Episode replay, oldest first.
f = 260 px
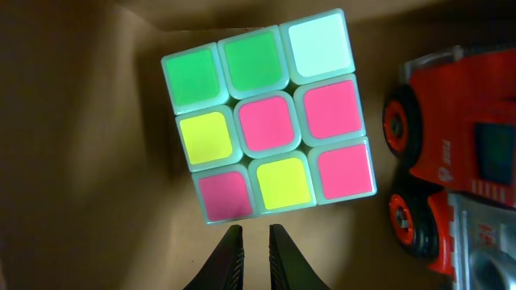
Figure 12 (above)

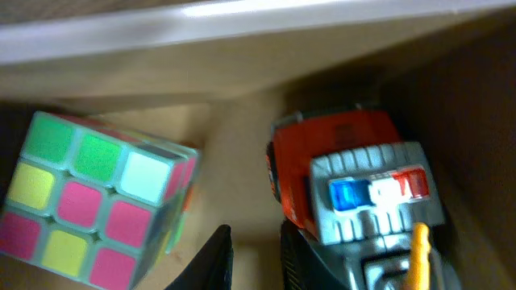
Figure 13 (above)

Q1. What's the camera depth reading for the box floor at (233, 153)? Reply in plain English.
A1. Depth: 0.157 m.

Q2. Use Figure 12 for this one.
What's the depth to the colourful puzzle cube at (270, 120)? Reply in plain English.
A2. That's 0.085 m.

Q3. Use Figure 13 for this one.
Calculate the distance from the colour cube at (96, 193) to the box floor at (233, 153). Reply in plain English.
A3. roughly 0.074 m

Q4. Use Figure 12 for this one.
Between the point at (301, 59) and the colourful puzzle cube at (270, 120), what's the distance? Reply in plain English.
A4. I'd say 0.021 m.

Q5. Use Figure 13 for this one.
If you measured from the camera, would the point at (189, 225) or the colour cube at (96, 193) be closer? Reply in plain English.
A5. the colour cube at (96, 193)

